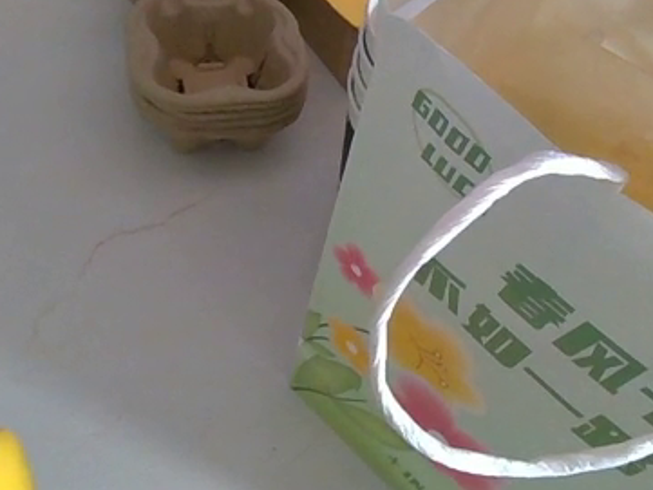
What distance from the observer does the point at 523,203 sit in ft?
0.571

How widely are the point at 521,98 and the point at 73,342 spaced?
0.854 ft

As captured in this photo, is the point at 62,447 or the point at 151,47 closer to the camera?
the point at 62,447

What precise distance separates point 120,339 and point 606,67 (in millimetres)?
279

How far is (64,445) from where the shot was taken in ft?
1.174

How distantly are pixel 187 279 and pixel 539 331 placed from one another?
0.259 metres

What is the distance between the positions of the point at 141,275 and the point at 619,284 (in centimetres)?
30.3

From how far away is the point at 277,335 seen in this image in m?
0.407

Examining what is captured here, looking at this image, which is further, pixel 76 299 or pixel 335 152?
pixel 335 152

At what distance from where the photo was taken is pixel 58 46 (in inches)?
19.69

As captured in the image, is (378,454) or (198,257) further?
(198,257)

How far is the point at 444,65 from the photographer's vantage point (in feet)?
0.551

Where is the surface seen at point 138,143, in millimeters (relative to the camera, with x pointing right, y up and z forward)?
(-121, 66, 465)

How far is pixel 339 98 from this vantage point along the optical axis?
1.698ft

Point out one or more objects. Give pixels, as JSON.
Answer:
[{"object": "white handle", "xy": [382, 337]}]

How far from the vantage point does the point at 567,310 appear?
18.4 centimetres

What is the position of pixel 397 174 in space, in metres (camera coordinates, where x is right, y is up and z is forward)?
(0.021, 0.021, 0.209)

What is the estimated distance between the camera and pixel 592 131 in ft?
0.939
